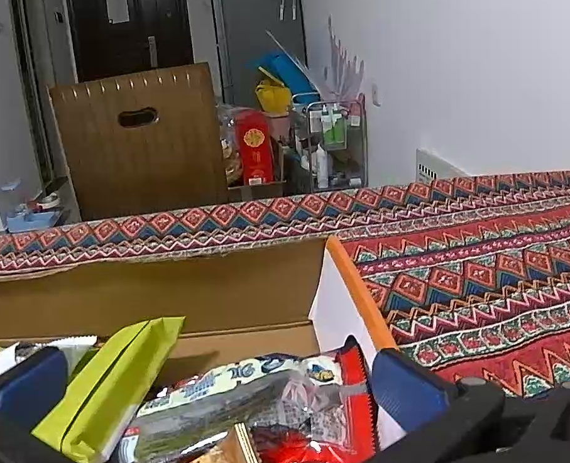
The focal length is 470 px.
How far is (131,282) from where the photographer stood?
31.2cm

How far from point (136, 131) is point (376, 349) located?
95.8cm

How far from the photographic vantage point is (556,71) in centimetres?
77.0

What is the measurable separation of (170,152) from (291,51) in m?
2.044

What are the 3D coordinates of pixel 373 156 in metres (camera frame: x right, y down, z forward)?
(0.380, -0.318, 1.951)

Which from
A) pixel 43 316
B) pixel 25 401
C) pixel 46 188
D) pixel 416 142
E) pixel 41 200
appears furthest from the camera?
pixel 46 188

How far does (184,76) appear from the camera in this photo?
107.7 cm

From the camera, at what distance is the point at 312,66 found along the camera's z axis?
2717mm

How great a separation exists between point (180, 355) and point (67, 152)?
83.1 centimetres

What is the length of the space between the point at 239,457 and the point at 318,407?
45 millimetres

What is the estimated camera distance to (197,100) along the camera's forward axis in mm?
1085

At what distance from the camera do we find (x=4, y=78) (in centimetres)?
261.8

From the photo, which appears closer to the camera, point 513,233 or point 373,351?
point 373,351

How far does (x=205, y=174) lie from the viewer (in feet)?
3.683

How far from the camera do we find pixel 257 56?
281.6cm

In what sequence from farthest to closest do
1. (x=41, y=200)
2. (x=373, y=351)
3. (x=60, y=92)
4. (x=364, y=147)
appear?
1. (x=41, y=200)
2. (x=364, y=147)
3. (x=60, y=92)
4. (x=373, y=351)

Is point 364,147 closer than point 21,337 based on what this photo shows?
No

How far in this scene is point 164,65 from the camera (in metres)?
4.385

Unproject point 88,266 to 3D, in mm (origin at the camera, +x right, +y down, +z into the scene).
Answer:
(-135, 24, 304)

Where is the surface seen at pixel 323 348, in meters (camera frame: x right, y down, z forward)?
(0.027, 0.078, 0.306)

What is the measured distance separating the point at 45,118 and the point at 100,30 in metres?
1.305

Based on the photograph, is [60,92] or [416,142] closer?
[60,92]

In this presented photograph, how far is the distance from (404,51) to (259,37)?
5.114ft
